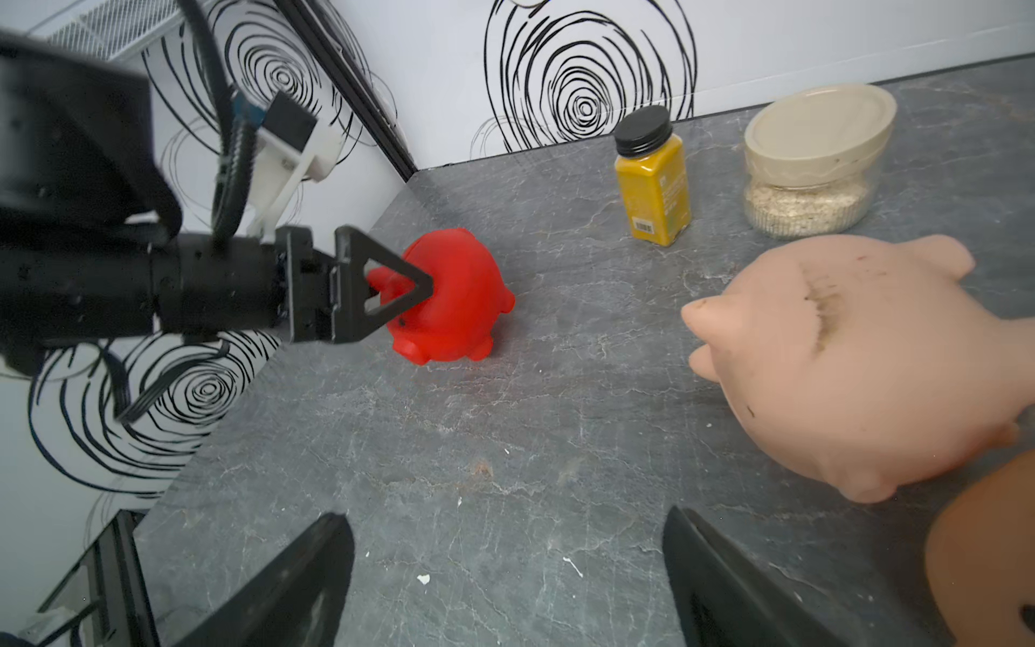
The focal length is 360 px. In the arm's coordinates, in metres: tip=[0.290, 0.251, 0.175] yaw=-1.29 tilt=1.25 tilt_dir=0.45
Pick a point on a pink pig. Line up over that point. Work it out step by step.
Pink pig: at (850, 359)
Spot straight below the gripper: (641, 612)
Gap right in the picture ≈ 0.116 m
Gap up in the picture ≈ 0.060 m
Picture right, in the arm's axes = (cos(yaw), sin(yaw)) = (cos(-1.29), sin(-1.29)) = (0.277, -0.961)
Picture up, in the arm's axes = (-sin(yaw), cos(yaw)) = (0.961, 0.277)
Move = gap right × picture right + gap up × picture up = 0.116 × (0.277, -0.961) + 0.060 × (0.961, 0.277) = (0.090, -0.095) m
Goal = tip + move = (0.290, 0.251) + (0.090, -0.095) = (0.380, 0.156) m
Length of the move = √(0.090² + (-0.095)²) = 0.131 m
Lined up before the move (within 0.02 m)? 0.131 ≥ 0.02, so no
